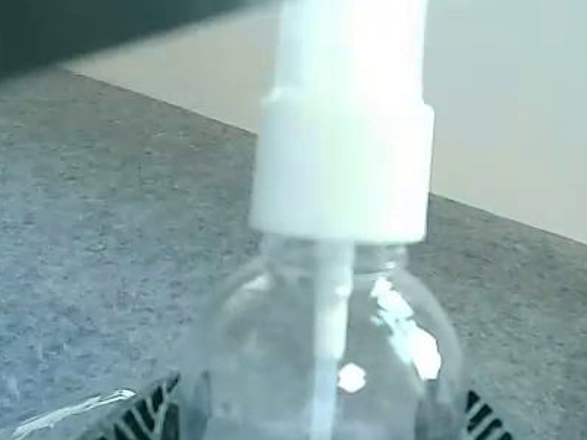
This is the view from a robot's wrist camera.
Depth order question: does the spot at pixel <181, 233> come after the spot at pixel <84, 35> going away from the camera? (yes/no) yes
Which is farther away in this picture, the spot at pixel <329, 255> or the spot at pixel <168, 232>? the spot at pixel <168, 232>
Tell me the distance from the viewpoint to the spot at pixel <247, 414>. 9.3 centimeters
